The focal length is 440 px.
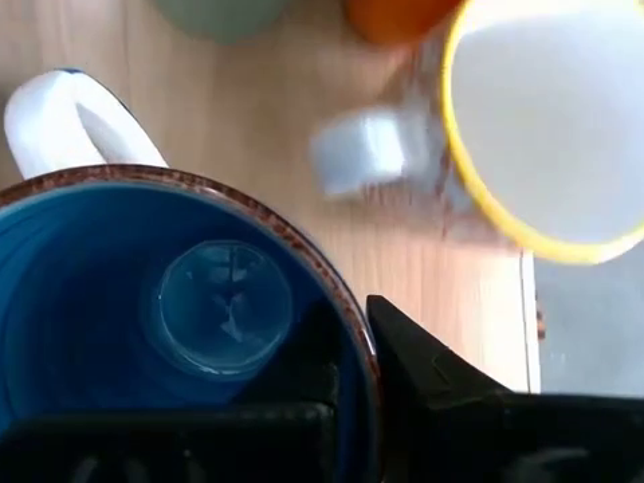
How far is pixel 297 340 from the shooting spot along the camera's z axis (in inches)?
3.19

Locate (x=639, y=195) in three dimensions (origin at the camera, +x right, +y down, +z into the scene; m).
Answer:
(0.098, -0.014, 0.138)

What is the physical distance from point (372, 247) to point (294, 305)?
0.088 meters

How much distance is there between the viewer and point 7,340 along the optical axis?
101 millimetres

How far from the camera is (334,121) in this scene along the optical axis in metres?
0.217

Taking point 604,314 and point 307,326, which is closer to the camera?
point 307,326

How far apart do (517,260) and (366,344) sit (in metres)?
0.199

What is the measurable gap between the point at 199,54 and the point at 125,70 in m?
0.060

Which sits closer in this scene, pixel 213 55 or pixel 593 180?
pixel 593 180

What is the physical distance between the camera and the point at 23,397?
103 millimetres

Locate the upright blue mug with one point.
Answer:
(113, 334)

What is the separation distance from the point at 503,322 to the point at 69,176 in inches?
9.09

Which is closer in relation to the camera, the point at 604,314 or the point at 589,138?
the point at 589,138

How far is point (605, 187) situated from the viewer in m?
0.139

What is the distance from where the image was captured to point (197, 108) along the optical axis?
0.645 feet

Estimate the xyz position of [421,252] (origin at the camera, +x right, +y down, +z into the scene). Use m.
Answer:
(0.052, 0.006, 0.231)

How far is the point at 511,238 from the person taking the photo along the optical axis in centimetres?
12.8

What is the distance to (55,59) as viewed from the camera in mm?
219
